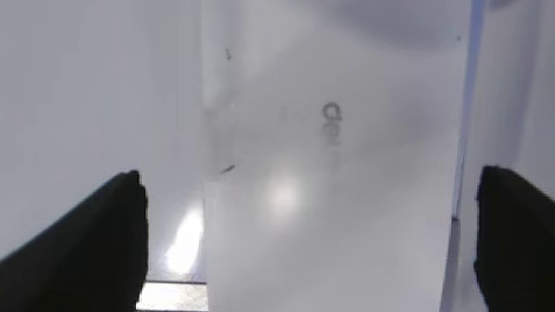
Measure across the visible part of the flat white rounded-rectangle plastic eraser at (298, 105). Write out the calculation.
Real span ≈ 5.9 cm
Edges: (204, 105), (461, 105)
Span in the image = 461 - 204 = 257 px
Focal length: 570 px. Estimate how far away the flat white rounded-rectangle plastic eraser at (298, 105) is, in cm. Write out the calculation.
Distance from the camera = focal length × real span / span in the image = 570 × 5.9 / 257 = 13.1 cm
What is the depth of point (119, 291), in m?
0.104
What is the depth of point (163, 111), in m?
0.166
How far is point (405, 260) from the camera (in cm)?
14.5
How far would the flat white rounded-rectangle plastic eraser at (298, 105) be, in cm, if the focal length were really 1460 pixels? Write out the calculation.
Distance from the camera = focal length × real span / span in the image = 1460 × 5.9 / 257 = 33.5 cm
